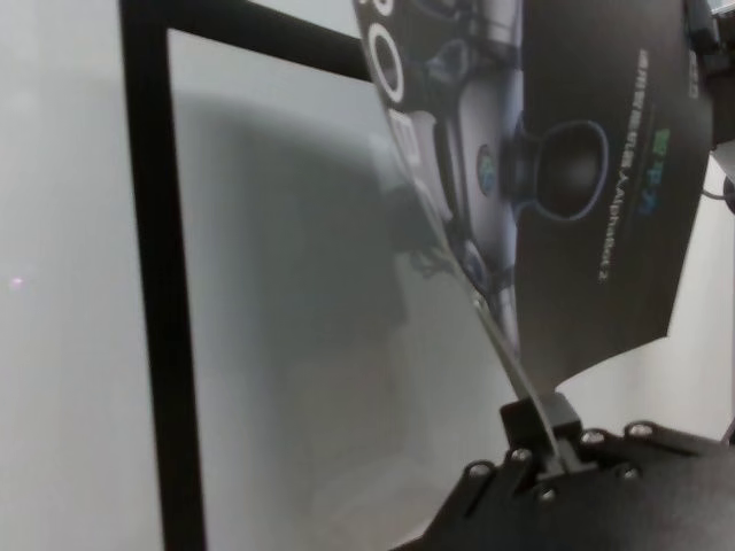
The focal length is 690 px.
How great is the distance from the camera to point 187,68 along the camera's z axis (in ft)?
0.824

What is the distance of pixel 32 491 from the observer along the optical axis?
0.213 metres

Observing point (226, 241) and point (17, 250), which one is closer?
point (17, 250)

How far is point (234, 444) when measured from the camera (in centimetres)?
27.5

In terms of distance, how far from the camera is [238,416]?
0.276 meters

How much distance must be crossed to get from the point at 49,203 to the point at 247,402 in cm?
10.8

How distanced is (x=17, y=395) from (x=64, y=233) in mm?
51

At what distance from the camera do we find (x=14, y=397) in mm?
208

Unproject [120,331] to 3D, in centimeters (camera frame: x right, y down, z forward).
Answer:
(-8.6, 1.4, 23.4)

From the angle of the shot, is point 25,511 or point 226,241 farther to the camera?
point 226,241

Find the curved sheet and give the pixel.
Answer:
(597, 172)

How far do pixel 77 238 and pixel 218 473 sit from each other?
0.346ft

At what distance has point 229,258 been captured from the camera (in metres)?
0.268

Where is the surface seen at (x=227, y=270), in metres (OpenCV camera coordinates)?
(-0.057, -0.007, 0.268)

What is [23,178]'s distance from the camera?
0.207 metres

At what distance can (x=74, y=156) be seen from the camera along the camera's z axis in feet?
0.723
